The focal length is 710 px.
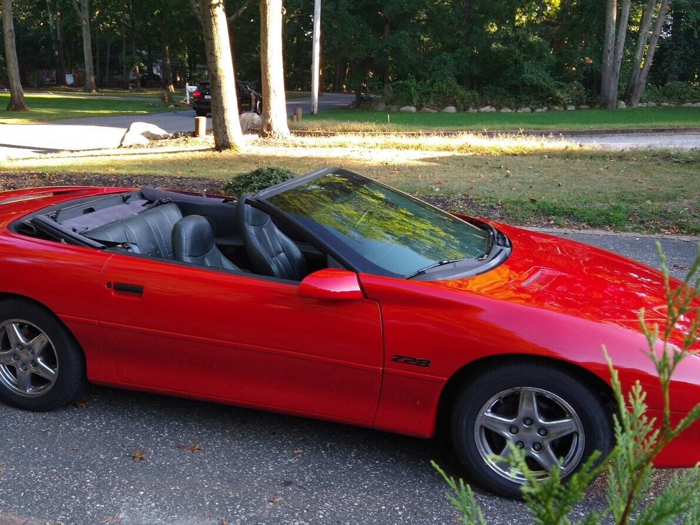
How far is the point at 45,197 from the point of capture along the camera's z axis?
4.77 m

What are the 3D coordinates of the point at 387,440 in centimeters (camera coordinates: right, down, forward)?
(19, 93, 369)

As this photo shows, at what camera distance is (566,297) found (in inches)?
128

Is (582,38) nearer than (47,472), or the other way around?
(47,472)

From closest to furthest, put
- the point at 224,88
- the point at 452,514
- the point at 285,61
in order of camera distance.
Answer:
the point at 452,514
the point at 224,88
the point at 285,61

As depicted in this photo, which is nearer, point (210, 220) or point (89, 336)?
point (89, 336)

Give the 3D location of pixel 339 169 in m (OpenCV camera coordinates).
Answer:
(-0.07, -0.60, 4.57)

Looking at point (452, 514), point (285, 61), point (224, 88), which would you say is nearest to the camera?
point (452, 514)

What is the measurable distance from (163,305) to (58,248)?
727 mm

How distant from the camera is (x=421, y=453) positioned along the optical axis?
3.56 m

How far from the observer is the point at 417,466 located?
11.3 ft

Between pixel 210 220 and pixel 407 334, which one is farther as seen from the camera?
pixel 210 220

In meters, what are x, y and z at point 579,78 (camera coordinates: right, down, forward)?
(12.28, -9.85, 38.49)

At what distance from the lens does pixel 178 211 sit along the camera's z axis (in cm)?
450

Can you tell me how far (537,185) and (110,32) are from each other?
61.4 metres

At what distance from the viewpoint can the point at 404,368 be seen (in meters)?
3.16

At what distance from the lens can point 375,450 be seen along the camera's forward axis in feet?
11.8

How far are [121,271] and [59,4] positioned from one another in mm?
63975

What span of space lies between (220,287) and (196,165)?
10365mm

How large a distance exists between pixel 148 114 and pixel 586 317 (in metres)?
30.9

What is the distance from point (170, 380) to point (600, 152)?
13.2 meters

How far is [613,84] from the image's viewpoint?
34090 millimetres

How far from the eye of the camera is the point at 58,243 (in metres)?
3.74
